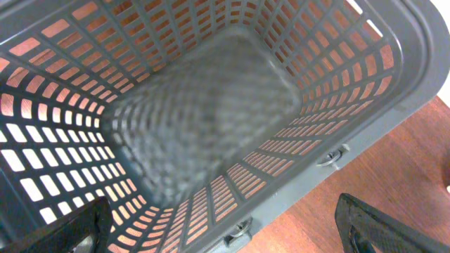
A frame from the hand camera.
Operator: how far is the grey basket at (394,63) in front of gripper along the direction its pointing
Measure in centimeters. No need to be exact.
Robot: I'd say 18 centimeters.
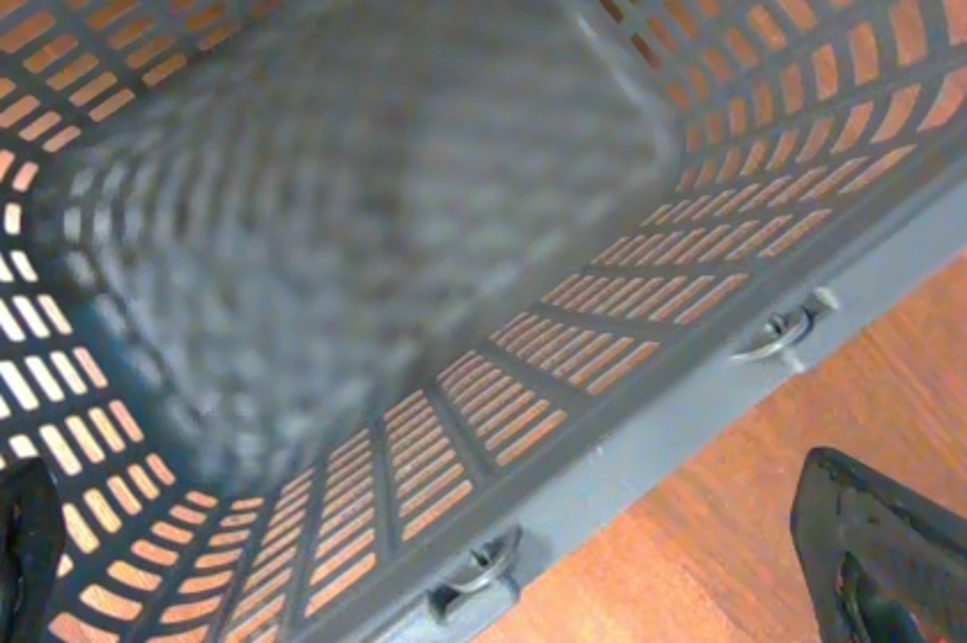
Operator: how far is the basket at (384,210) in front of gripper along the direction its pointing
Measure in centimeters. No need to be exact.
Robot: I'd say 34 centimeters.
